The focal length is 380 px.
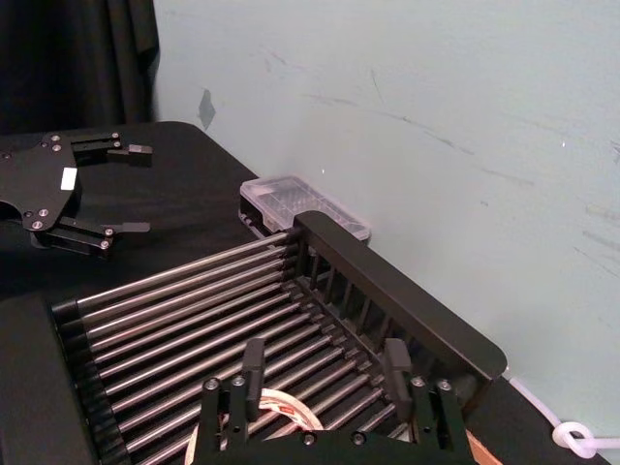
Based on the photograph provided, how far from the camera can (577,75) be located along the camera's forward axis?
242mm

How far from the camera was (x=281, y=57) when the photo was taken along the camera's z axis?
1.611 feet

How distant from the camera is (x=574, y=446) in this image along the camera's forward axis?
0.293 meters

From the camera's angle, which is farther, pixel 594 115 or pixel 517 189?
pixel 517 189

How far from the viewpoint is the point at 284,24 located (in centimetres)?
46.8

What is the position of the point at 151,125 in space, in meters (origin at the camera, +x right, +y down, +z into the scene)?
(-0.318, -0.224, 0.752)

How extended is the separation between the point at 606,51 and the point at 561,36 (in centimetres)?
2.9

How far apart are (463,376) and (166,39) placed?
33.27 inches

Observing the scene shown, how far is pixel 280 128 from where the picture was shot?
0.537 meters

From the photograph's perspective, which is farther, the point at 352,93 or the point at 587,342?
the point at 352,93

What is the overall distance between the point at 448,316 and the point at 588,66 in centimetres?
18.5

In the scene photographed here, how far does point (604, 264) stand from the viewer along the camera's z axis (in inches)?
10.21

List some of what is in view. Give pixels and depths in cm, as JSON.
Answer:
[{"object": "white tape", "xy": [282, 408], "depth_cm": 28.2}]

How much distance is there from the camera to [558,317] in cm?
29.5

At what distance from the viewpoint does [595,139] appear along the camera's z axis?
244 mm

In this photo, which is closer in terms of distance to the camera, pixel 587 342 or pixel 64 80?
pixel 587 342

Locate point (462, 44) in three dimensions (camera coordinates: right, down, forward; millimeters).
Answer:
(118, -152, 296)

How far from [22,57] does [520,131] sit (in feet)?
3.149
